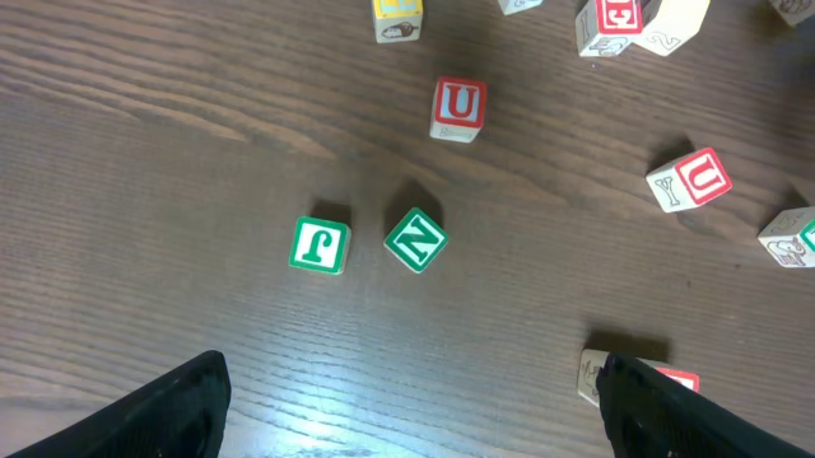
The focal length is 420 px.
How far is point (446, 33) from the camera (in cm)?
29.1
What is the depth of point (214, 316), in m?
0.266
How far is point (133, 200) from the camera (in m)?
0.269
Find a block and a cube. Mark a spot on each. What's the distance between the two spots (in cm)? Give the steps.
Block: at (689, 182), depth ≈ 26.0 cm
Cube: at (460, 96), depth ≈ 25.5 cm
Gap in the image plane ≈ 15.5 cm
Depth gap = 26.0 − 25.5 = 0.5 cm
Distance = √(gap in the image plane² + depth gap²) = √(15.5² + 0.5²) = 15.5 cm
